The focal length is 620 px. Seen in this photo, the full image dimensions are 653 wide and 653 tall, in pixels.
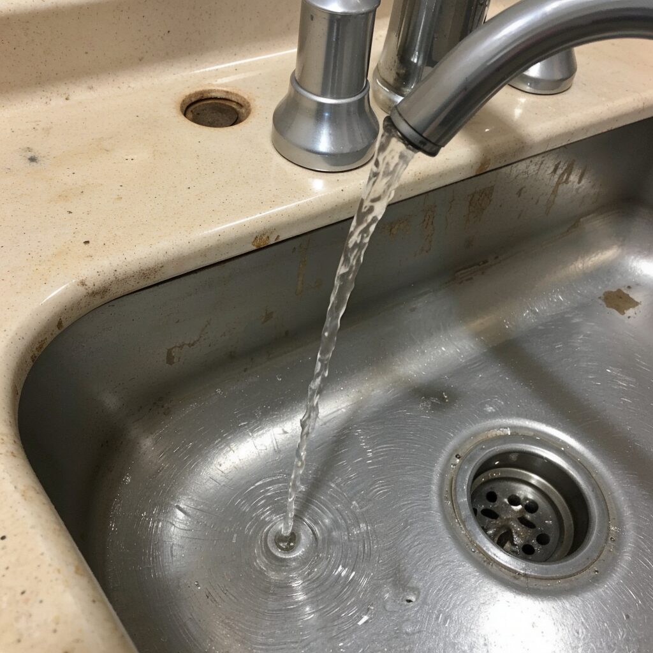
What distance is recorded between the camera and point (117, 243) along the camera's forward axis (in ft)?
1.28

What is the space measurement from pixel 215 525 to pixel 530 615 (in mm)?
249

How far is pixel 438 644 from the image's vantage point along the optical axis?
0.45 metres

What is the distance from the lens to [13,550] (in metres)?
0.25

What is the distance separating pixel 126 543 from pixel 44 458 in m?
0.10

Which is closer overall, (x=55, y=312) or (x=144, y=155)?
(x=55, y=312)

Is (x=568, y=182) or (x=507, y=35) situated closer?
(x=507, y=35)

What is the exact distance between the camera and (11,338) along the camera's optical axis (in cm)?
33

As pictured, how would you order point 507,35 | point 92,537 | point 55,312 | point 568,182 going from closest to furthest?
point 507,35 → point 55,312 → point 92,537 → point 568,182

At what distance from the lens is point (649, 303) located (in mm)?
670

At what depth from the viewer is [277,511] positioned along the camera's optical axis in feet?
1.63

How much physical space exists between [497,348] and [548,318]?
0.25 feet

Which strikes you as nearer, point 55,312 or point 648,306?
point 55,312

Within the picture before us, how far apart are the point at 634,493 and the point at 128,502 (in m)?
0.43

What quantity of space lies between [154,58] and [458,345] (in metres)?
0.38

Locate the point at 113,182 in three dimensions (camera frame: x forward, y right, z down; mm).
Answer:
(431, -148, -101)

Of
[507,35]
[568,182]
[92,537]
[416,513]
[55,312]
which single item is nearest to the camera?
[507,35]

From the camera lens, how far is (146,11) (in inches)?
18.6

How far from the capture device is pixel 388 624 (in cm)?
45

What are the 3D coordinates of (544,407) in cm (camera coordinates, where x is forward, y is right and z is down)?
(59, 21, 8)

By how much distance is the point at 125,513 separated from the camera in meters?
0.46

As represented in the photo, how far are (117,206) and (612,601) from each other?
471mm

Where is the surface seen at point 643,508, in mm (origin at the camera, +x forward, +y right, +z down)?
(536, 275, 158)
